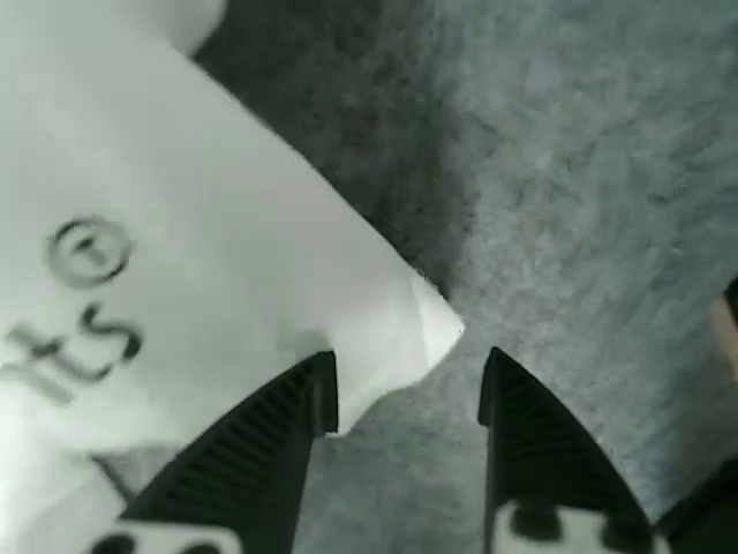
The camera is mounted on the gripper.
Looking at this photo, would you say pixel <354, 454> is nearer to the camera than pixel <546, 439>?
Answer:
No.
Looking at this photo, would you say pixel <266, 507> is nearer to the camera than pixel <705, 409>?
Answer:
Yes.
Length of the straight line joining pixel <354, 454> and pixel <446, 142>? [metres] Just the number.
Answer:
0.103
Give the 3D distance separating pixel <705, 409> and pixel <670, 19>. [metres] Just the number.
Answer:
0.119
